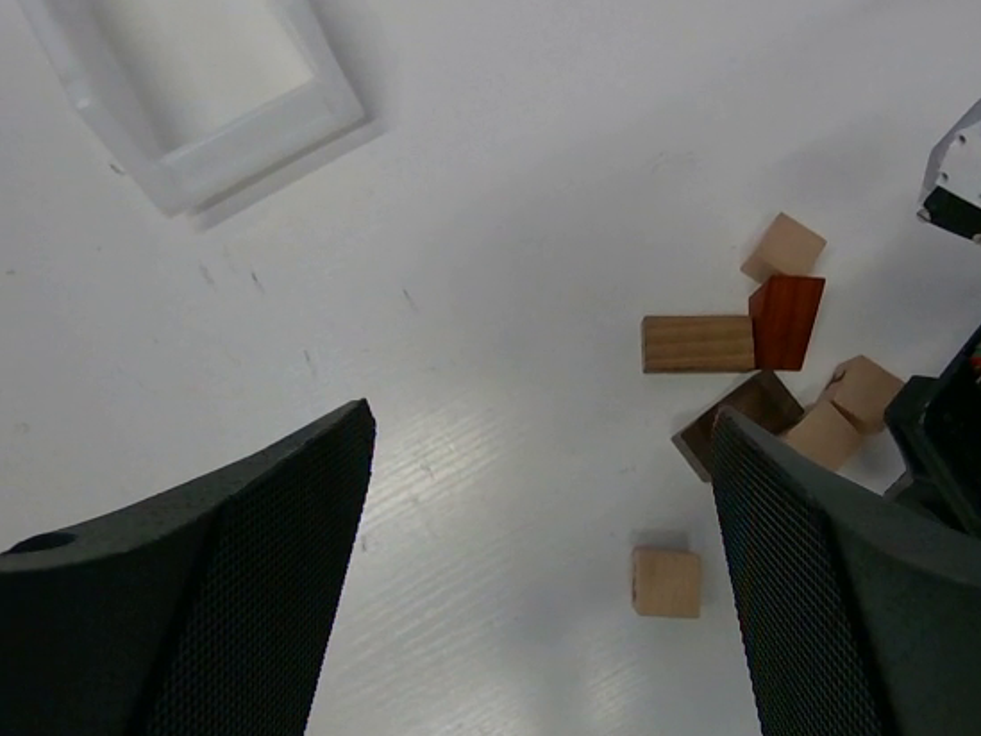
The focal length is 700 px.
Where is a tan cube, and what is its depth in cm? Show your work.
Position in the image: (665, 577)
Endpoints: (633, 583), (701, 583)
Span in pixels = 701 − 633 = 68 px
Actual span ≈ 3.3 cm
Distance = focal length × actual span / span in pixels = 700 × 3.3 / 68 = 34.0 cm
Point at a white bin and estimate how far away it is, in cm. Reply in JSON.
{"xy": [188, 50], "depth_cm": 42.2}
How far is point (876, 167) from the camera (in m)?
0.419
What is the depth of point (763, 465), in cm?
10.9
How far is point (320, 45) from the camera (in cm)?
37.1
